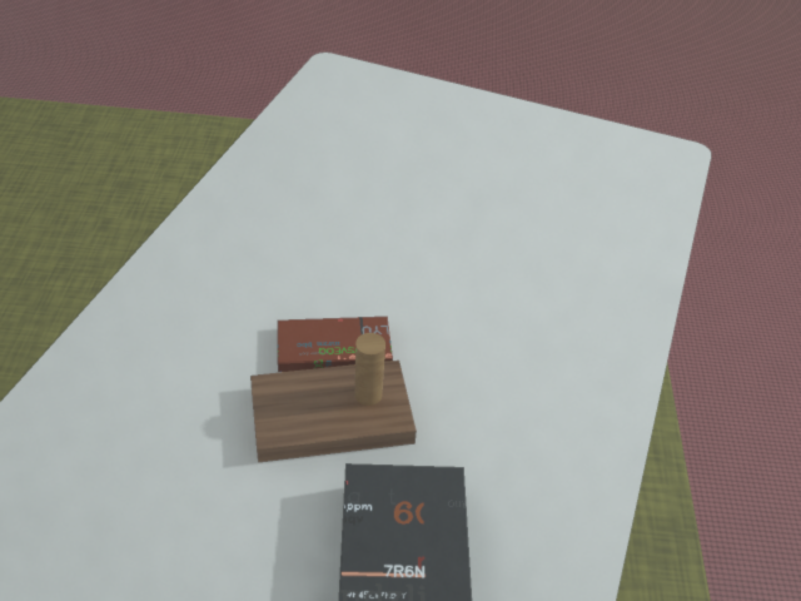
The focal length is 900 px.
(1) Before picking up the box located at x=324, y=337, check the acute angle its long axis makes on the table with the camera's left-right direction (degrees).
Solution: about 6 degrees
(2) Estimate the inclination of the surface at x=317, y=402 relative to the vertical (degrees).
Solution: about 90 degrees
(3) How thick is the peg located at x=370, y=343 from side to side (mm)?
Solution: about 16 mm
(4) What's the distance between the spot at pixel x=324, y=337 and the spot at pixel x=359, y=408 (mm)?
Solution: about 60 mm
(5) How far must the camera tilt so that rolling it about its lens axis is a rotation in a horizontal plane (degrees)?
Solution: about 45 degrees
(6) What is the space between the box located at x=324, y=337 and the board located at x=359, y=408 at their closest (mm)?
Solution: about 4 mm
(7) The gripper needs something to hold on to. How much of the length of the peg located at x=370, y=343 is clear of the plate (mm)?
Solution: about 42 mm
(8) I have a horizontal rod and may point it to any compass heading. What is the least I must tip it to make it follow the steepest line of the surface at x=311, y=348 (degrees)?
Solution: about 0 degrees
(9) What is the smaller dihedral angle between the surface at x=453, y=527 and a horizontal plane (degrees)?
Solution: about 0 degrees
